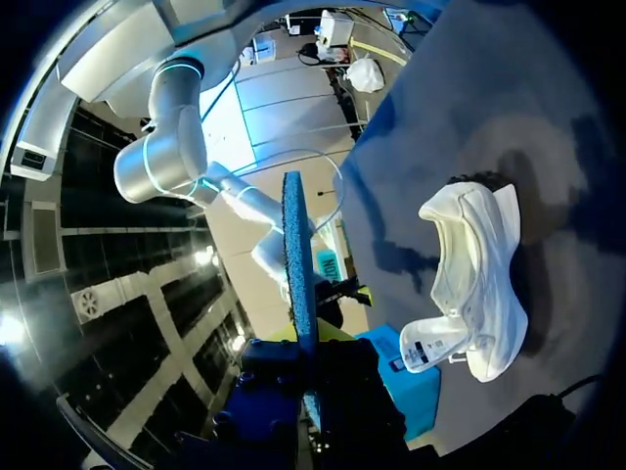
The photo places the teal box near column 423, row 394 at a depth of 36 centimeters.
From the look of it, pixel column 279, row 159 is 201 centimeters from the camera.
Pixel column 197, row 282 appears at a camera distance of 562 centimeters.
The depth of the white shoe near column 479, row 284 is 15 centimeters.
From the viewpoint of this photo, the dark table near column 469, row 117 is 17 centimeters away.
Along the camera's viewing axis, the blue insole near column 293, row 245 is 8 centimeters out.
